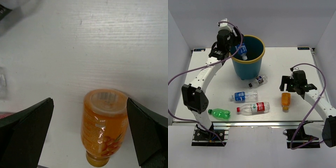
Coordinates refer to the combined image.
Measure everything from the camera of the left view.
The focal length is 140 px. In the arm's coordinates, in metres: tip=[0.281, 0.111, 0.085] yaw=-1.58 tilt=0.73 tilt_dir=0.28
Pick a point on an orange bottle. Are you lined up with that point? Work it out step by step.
Orange bottle: pixel (104, 133)
Going straight down, the gripper lands at: (98, 92)
Gap right in the image: about 0.015 m
Gap up in the image: about -0.041 m
Image right, in the arm's axes = (cos(yaw), sin(yaw)) = (cos(-1.58), sin(-1.58)) = (-0.009, -1.000)
Image up, in the arm's axes = (-sin(yaw), cos(yaw)) = (1.000, -0.009)
Move = gap right * image right + gap up * image up = 0.015 * (-0.009, -1.000) + (-0.041) * (1.000, -0.009) = (-0.041, -0.015) m
New position = tip + move = (0.281, 0.111) + (-0.041, -0.015) = (0.240, 0.096) m
Distance to move = sqrt((-0.041)^2 + (-0.015)^2) = 0.044 m
Lined up (within 0.02 m)? 0.044 >= 0.02, so no
